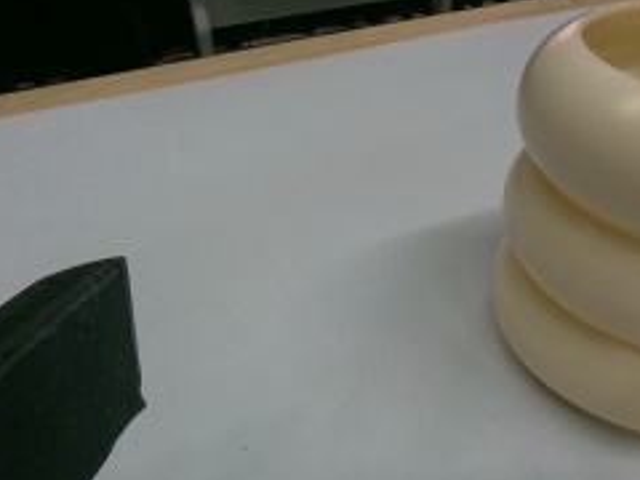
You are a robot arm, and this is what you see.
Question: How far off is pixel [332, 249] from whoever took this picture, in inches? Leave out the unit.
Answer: 9.7

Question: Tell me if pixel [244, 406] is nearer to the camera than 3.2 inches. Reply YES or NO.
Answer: NO

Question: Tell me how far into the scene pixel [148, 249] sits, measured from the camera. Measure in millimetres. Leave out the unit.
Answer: 258

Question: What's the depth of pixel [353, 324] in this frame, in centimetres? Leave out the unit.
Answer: 21.1

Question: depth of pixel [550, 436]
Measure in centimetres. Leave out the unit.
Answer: 16.7

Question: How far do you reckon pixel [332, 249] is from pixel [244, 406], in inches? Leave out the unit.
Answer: 3.2

